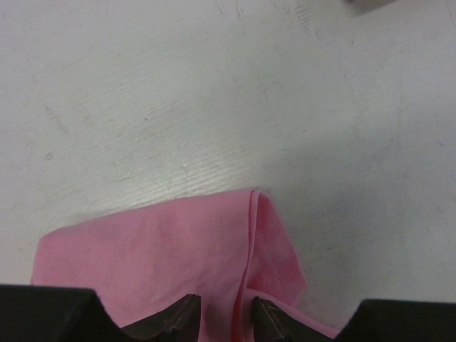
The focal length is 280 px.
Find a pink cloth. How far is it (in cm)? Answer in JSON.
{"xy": [178, 263], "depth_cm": 13.3}
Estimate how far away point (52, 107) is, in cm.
16.8
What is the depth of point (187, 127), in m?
0.160
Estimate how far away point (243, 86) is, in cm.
15.7
